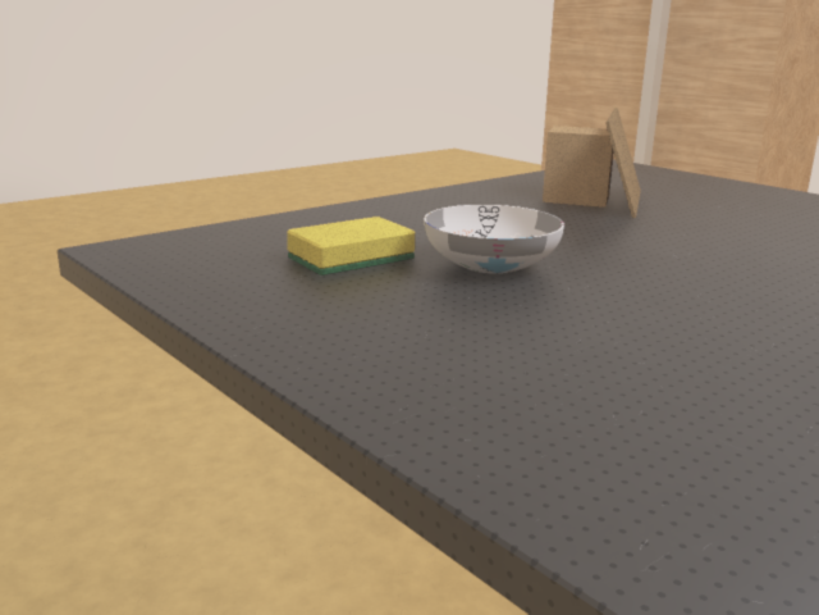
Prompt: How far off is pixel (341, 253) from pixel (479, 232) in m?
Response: 0.16 metres

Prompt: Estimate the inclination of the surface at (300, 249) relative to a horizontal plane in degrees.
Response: 89 degrees

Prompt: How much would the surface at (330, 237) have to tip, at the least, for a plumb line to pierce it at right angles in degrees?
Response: 1 degree

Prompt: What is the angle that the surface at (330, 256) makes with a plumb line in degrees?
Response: 0 degrees

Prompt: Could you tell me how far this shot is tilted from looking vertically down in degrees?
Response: 70 degrees

